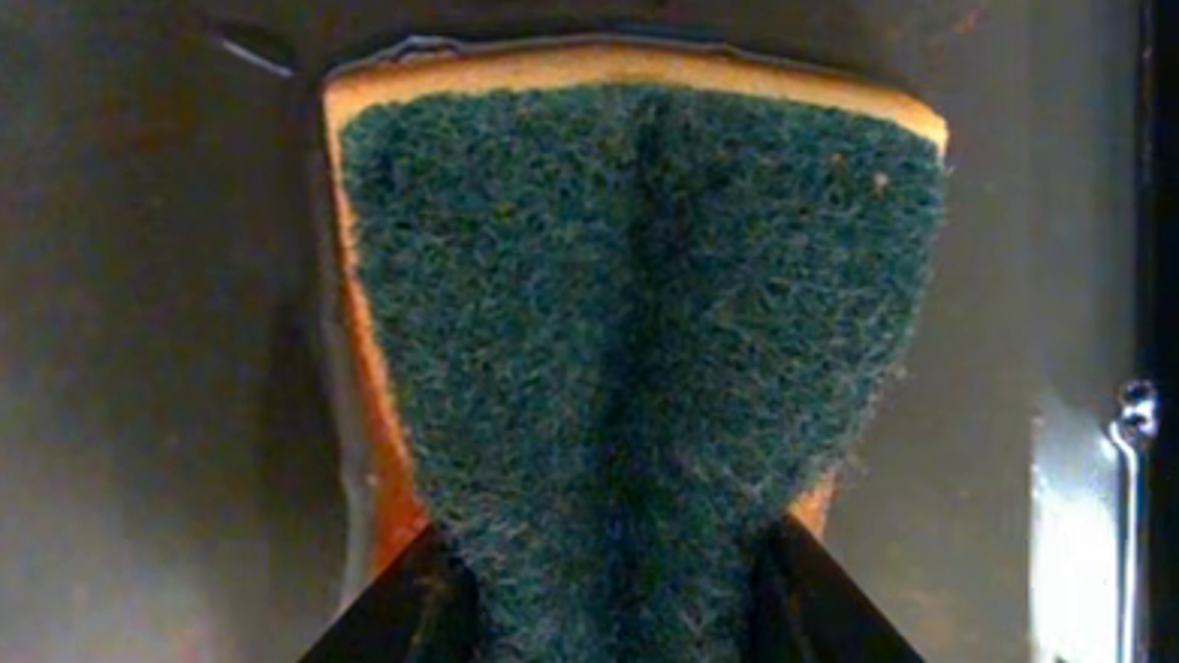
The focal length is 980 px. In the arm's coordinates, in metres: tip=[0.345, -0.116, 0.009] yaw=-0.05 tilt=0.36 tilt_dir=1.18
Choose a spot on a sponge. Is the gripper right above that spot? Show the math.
Sponge: at (637, 336)
Spot straight below the gripper: (605, 561)
Offset right in the picture ≈ 0.002 m
Offset up in the picture ≈ 0.024 m
Picture right, in the arm's axes = (cos(yaw), sin(yaw)) = (cos(-0.05), sin(-0.05)) = (0.999, -0.050)
Picture up, in the arm's axes = (-sin(yaw), cos(yaw)) = (0.050, 0.999)
Move = offset right × picture right + offset up × picture up = 0.002 × (0.999, -0.050) + 0.024 × (0.050, 0.999) = (0.003, 0.024) m
Goal = tip + move = (0.345, -0.116) + (0.003, 0.024) = (0.348, -0.092) m
Length of the move = √(0.003² + 0.024²) = 0.024 m
Lined up (within 0.02 m)? 0.024 ≥ 0.02, so no
